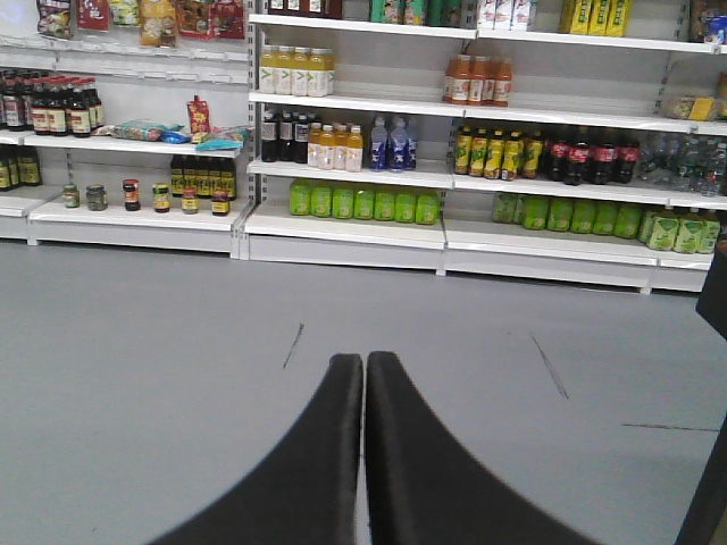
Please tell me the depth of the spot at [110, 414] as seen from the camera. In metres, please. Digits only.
1.52
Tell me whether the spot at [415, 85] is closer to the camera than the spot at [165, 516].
no
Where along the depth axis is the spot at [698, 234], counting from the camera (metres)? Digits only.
2.44
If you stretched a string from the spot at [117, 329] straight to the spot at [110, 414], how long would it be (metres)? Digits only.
0.47
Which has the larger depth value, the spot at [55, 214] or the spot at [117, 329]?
spot at [55, 214]
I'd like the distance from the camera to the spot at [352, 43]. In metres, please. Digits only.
2.52
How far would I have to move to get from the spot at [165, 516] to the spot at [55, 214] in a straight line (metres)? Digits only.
1.74
